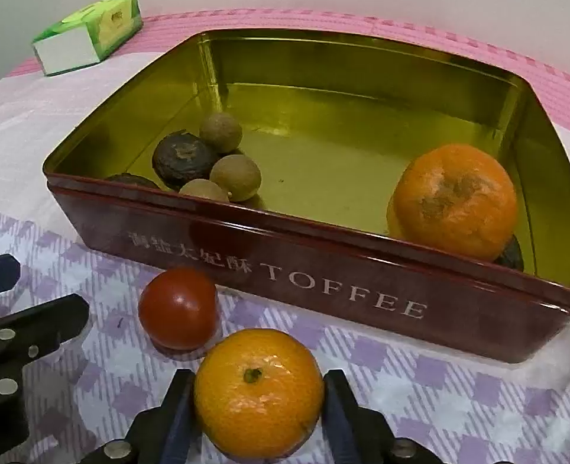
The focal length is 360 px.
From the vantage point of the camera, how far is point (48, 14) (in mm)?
514

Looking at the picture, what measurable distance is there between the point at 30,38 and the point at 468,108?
0.825 m

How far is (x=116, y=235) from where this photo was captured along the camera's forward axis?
0.153 metres

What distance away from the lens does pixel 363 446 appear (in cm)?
7.3

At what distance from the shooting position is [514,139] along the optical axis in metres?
0.206

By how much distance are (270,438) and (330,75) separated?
0.237 m

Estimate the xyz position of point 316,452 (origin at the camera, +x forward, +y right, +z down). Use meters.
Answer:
(0.107, 0.012, 0.074)

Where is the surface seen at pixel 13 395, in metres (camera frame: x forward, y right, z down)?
(0.067, -0.069, 0.039)

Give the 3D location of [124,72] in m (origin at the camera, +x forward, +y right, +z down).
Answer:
(0.331, -0.162, -0.173)

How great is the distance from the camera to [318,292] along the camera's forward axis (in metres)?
0.132

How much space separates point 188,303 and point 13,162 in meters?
0.250

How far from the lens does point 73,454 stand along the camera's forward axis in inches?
4.10

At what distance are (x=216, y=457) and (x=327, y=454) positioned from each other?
3.9 cm

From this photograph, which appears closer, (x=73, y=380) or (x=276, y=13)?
(x=73, y=380)

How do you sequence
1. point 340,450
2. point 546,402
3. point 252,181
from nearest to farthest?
point 340,450, point 546,402, point 252,181

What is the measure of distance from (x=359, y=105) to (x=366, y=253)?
172mm

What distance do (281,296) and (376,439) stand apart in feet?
0.247

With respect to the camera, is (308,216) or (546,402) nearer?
(546,402)

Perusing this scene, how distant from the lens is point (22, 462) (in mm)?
99

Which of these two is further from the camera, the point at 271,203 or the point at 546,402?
the point at 271,203

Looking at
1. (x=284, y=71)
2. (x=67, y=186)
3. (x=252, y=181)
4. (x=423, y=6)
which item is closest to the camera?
(x=67, y=186)

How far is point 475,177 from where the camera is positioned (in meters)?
0.098

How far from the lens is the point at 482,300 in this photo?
10.3cm
